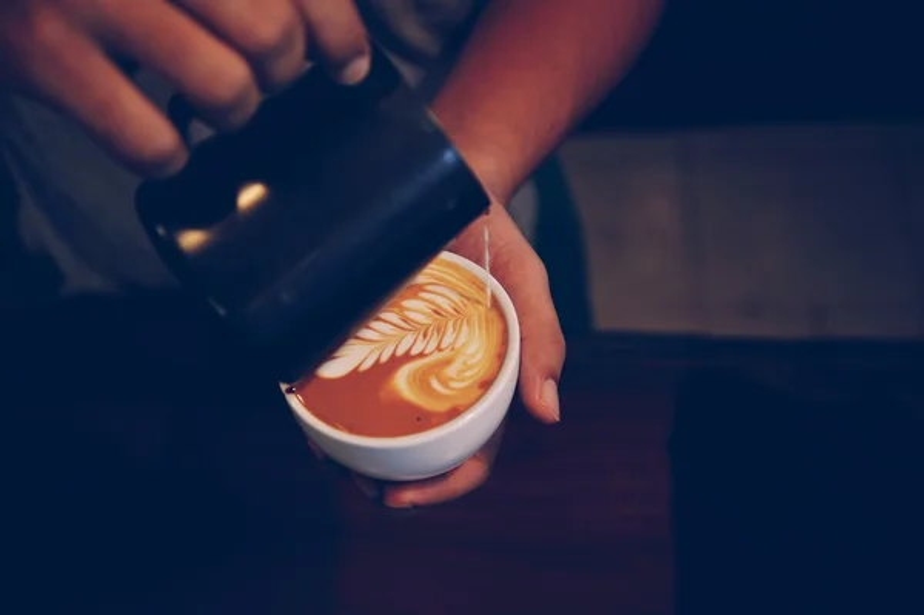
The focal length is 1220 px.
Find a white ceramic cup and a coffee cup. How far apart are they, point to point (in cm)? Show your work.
White ceramic cup: pixel (436, 440), depth ≈ 46.5 cm
Coffee cup: pixel (415, 372), depth ≈ 50.2 cm
Difference in the image plane ≈ 2.6 cm
Depth difference = 50.2 - 46.5 = 3.7 cm
Total distance = √(difference in the image plane² + depth difference²) = √(2.6² + 3.7²) = 4.5 cm
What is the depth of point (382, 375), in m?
0.50
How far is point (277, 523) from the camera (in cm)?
54.9
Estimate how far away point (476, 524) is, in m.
0.54
